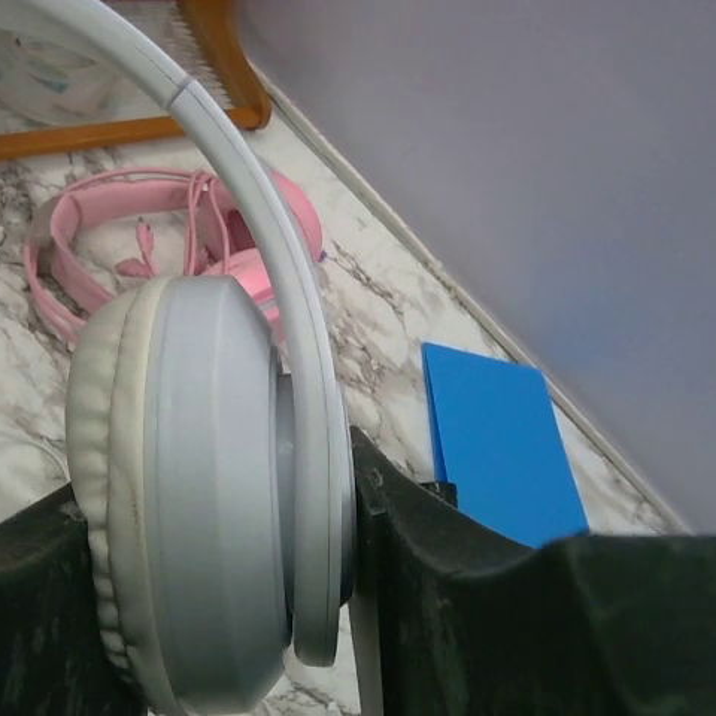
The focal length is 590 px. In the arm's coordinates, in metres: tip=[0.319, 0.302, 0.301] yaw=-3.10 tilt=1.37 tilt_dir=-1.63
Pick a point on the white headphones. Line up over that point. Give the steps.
White headphones: at (211, 461)
Where the gripper would land: (96, 578)
Offset right in the image ≈ -0.027 m, ignoring height (the point only appears right of the landing spot because of the viewpoint)
Offset up in the image ≈ -0.023 m, ignoring height (the point only appears above the landing spot because of the viewpoint)
Image right, in the arm's axes = (cos(yaw), sin(yaw)) = (cos(-3.10), sin(-3.10)) = (-0.999, -0.042)
Image up, in the arm's axes = (-sin(yaw), cos(yaw)) = (0.042, -0.999)
Move = offset right × image right + offset up × image up = -0.027 × (-0.999, -0.042) + (-0.023) × (0.042, -0.999) = (0.026, 0.024) m
New position = tip + move = (0.319, 0.302) + (0.026, 0.024) = (0.345, 0.326) m
Distance to move = √(0.026² + 0.024²) = 0.035 m
Lined up before moving (within 0.02 m)? 0.035 ≥ 0.02, so no
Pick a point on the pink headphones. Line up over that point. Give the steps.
Pink headphones: at (115, 194)
Where the gripper would land: (96, 578)
Offset right in the image ≈ -0.030 m, ignoring height (the point only appears right of the landing spot because of the viewpoint)
Offset up in the image ≈ 0.275 m
Image right, in the arm's axes = (cos(yaw), sin(yaw)) = (cos(-3.10), sin(-3.10)) = (-0.999, -0.042)
Image up, in the arm's axes = (-sin(yaw), cos(yaw)) = (0.042, -0.999)
Move = offset right × image right + offset up × image up = -0.030 × (-0.999, -0.042) + 0.275 × (0.042, -0.999) = (0.042, -0.273) m
New position = tip + move = (0.319, 0.302) + (0.042, -0.273) = (0.361, 0.029) m
Distance to move = √(0.042² + (-0.273)²) = 0.276 m
Lined up before moving (within 0.02 m)? 0.276 ≥ 0.02, so no
